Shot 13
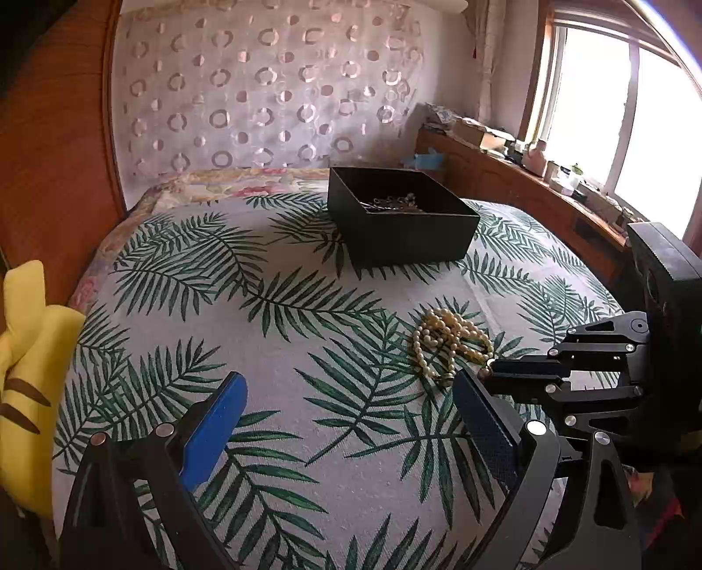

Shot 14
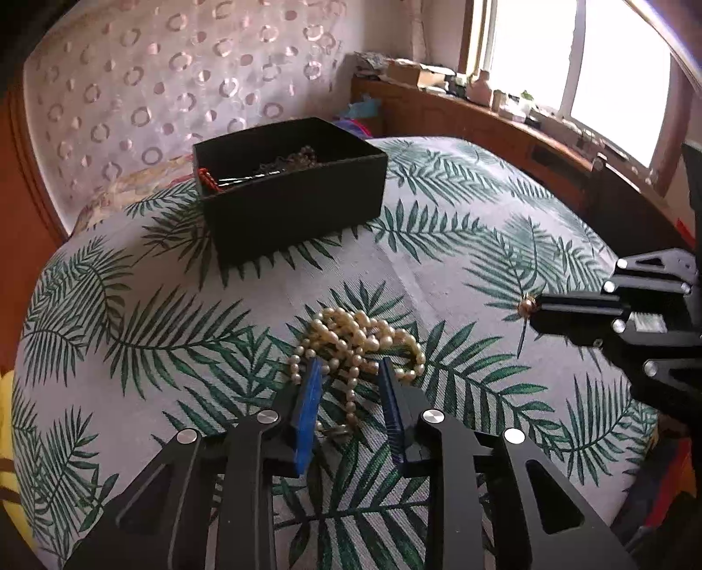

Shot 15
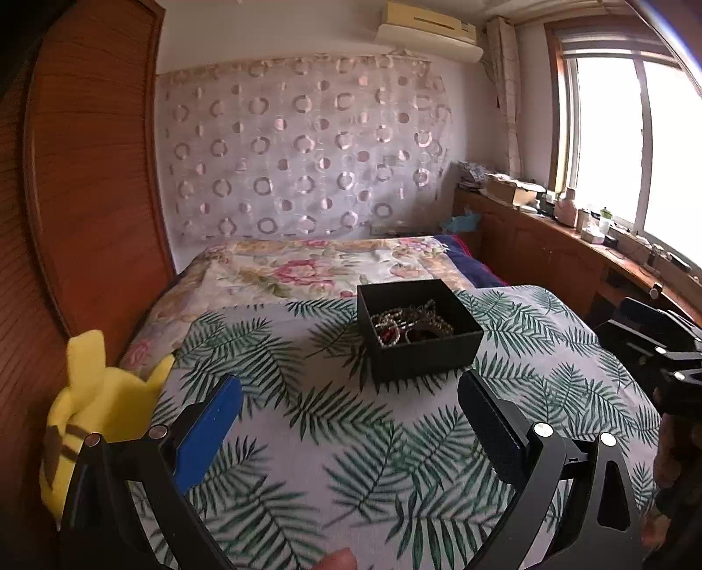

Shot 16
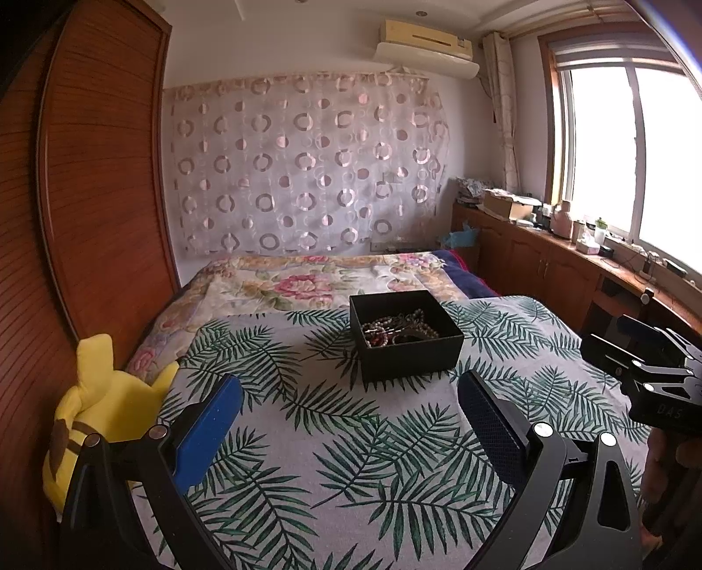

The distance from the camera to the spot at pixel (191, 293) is 107.3 centimeters.
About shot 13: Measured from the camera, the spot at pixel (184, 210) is 30.4 centimeters away.
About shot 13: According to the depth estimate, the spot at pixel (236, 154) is 166.7 centimeters from the camera.
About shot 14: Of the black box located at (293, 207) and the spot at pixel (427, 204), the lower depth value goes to the black box located at (293, 207).
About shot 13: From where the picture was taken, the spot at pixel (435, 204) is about 30.6 centimeters away.
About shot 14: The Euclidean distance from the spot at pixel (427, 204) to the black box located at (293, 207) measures 13.1 centimeters.
